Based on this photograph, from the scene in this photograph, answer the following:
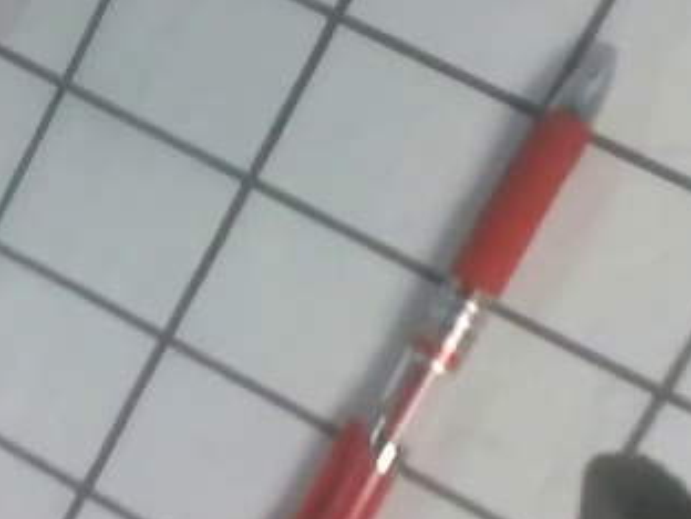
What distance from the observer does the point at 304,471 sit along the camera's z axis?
290 mm

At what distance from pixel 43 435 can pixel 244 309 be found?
55 mm

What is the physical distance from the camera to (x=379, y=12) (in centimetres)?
29.2

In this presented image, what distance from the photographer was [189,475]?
0.295m

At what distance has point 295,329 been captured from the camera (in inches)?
11.55

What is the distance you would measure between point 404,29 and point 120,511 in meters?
0.123

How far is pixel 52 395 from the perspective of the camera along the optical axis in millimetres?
300

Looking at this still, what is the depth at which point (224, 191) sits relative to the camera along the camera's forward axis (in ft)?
0.977

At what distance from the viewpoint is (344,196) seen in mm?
294

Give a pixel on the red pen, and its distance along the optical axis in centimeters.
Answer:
[426,349], 28.4 centimeters

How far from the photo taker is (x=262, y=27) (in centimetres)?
29.6

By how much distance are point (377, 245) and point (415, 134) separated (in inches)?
0.99

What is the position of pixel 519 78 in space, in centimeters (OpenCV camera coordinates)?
(3.6, -3.8, 28.7)

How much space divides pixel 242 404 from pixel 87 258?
4.9cm

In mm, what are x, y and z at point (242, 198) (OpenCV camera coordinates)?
(-23, -14, 298)
